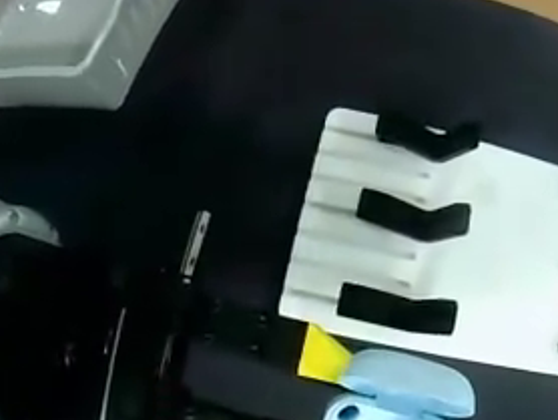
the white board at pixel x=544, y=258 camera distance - 25.5 centimeters
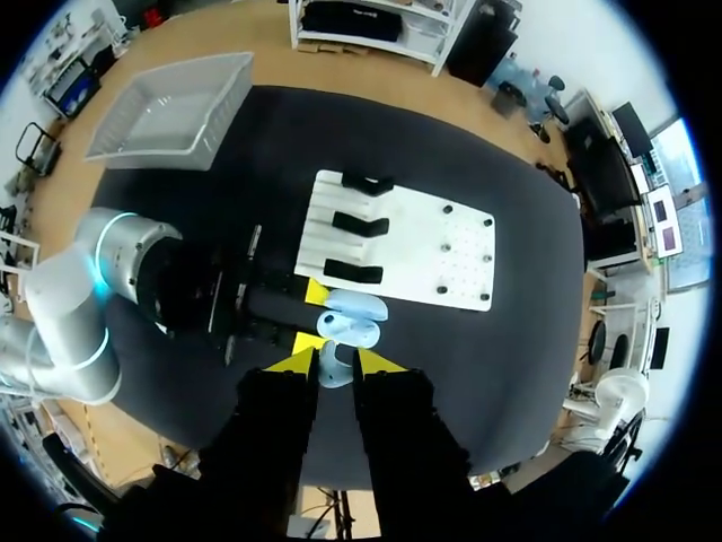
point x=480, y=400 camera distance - 30.1 centimeters
